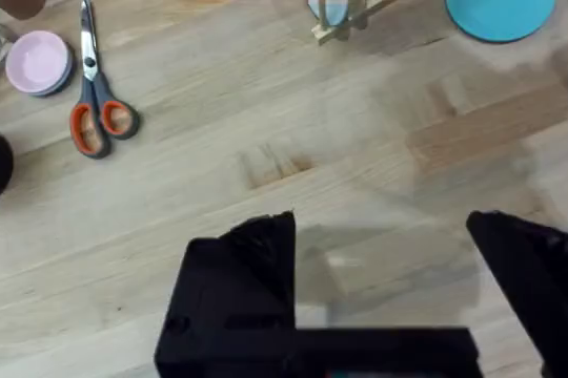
For a 0.04 meters opening, is the small pink dish seen at x=38, y=61 narrow enough?
Answer: nope
camera to the small pink dish seen at x=38, y=61 distance pls
Answer in a sentence.
Answer: It's roughly 0.466 meters from the lens.
